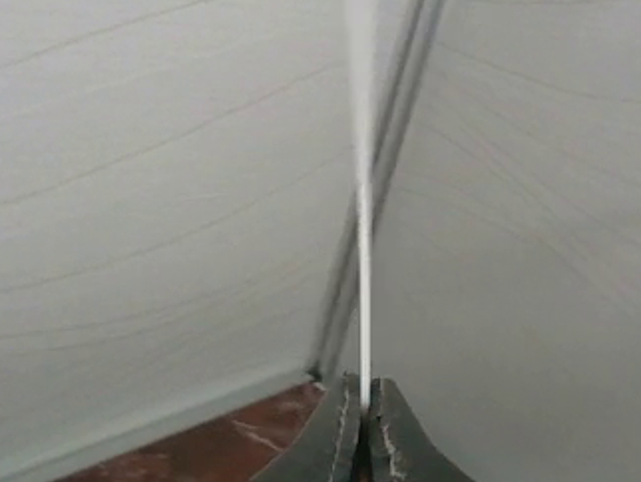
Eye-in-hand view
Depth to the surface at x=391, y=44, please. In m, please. 0.86 m
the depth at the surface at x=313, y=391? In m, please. 0.96 m
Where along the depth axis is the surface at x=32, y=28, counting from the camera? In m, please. 0.55 m
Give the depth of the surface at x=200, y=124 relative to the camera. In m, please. 0.70 m
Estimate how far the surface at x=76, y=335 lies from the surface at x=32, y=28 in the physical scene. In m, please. 0.28 m
